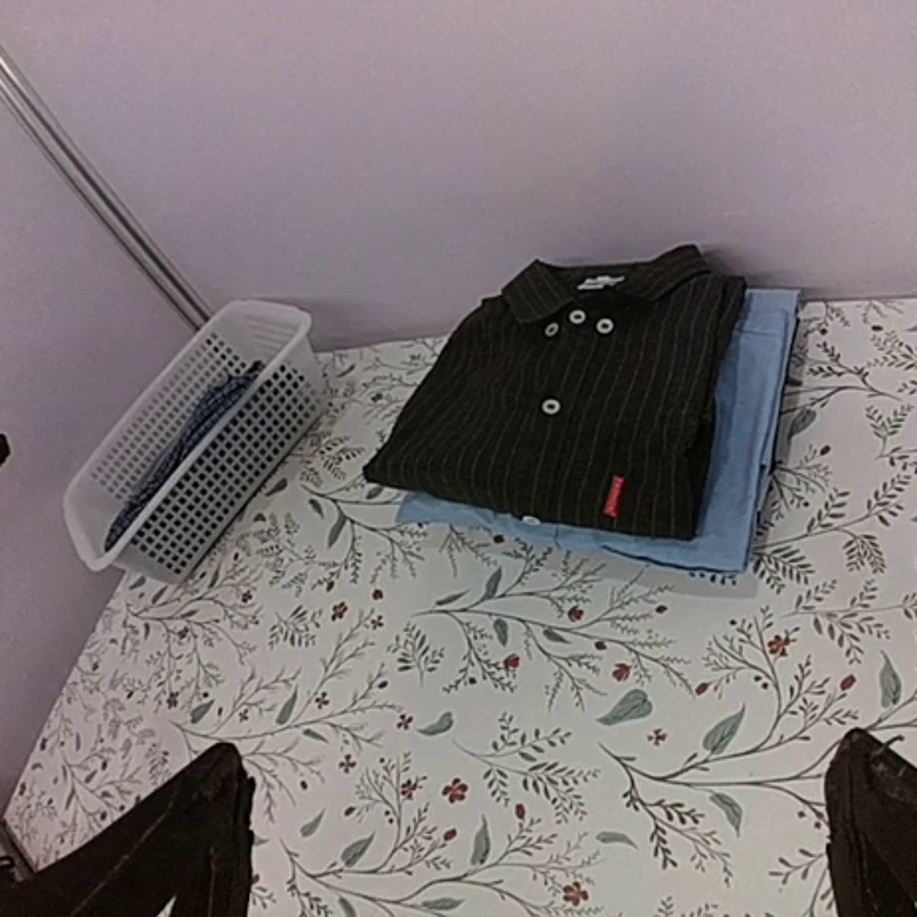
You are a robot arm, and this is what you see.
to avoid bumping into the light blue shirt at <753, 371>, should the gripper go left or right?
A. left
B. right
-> A
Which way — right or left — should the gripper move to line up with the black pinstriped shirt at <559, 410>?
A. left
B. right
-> B
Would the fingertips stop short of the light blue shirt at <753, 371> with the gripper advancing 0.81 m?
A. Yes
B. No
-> B
